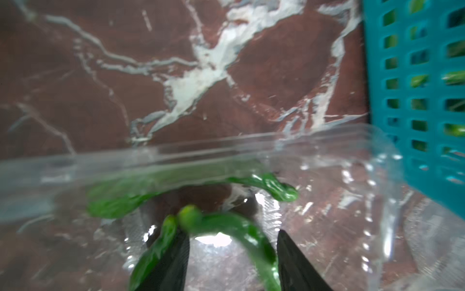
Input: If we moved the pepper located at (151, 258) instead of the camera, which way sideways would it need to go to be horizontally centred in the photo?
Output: Right.
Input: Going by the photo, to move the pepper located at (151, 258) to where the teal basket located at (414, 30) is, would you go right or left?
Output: Right.
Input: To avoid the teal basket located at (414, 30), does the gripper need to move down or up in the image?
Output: Down.
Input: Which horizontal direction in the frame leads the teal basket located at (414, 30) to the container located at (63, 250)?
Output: Left.
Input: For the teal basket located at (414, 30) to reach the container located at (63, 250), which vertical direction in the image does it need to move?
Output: Down.
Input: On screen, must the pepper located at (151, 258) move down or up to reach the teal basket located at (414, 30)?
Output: Up.
